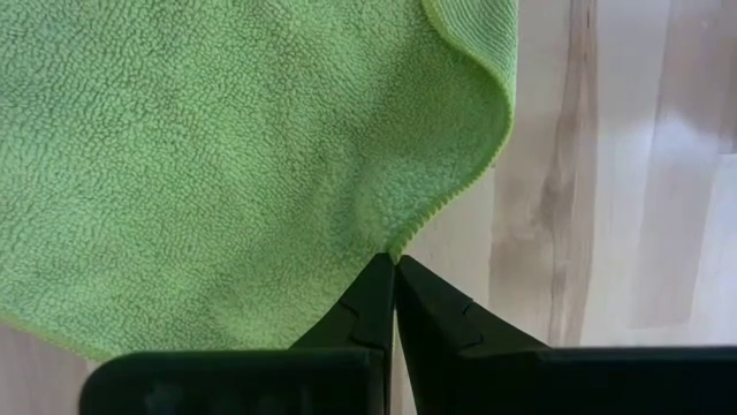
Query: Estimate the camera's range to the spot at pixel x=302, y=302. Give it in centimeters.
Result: About 15.4 cm.
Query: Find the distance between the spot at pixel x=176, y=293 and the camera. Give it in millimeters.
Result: About 146 mm.
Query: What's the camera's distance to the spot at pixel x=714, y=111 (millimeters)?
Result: About 195 mm.
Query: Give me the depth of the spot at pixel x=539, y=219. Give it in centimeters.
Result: About 18.3 cm.
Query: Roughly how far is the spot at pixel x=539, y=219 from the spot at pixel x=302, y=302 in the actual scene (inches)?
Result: About 4.7 in.
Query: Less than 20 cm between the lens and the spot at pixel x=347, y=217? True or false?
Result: True.
